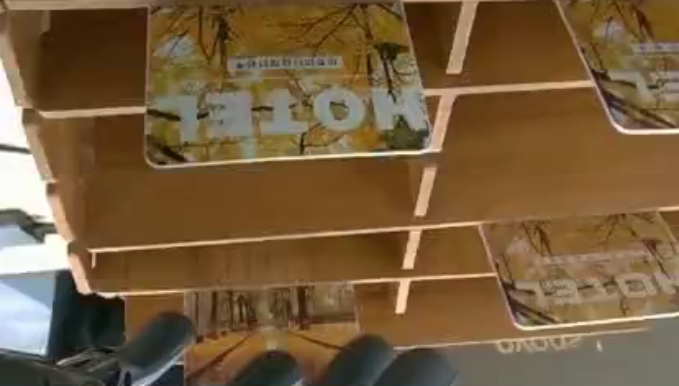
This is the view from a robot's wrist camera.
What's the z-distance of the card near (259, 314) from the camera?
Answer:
Roughly 22.1 centimeters
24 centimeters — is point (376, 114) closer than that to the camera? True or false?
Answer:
True
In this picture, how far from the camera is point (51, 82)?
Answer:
Roughly 16.6 centimeters
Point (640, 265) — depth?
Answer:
Roughly 20.3 centimeters
